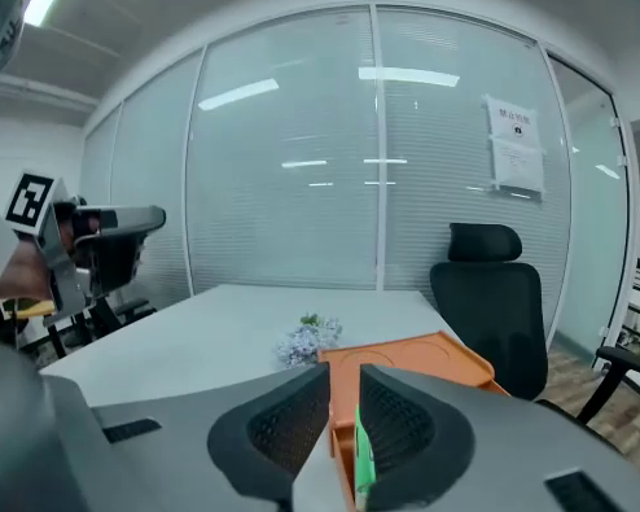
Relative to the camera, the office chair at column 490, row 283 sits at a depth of 56.2 centimeters.
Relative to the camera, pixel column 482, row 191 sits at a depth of 70.0 centimeters.
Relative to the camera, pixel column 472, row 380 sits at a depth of 21.0 centimeters.
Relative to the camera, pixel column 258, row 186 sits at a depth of 93.5 centimeters.
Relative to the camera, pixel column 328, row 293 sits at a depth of 86.0 centimeters.
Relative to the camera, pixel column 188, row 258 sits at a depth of 109.5 centimeters.
